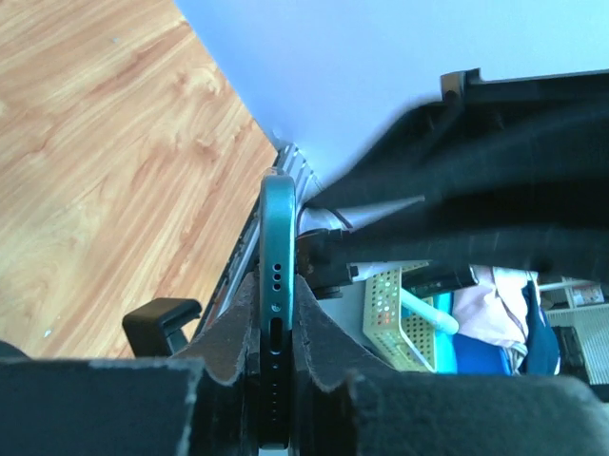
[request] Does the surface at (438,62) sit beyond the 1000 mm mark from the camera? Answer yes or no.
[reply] No.
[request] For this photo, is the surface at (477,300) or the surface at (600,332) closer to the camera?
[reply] The closer one is the surface at (477,300).
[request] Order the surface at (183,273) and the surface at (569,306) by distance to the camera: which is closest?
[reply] Closer: the surface at (183,273)
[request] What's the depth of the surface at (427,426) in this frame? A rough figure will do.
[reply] Around 32 mm.
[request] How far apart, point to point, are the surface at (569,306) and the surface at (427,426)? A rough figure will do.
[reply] 4884 mm
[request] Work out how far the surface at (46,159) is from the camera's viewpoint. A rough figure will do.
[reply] 369 mm.
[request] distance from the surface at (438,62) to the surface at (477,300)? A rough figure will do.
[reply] Roughly 593 mm in a straight line.
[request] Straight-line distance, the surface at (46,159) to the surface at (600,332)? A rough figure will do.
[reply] The distance is about 4584 mm.
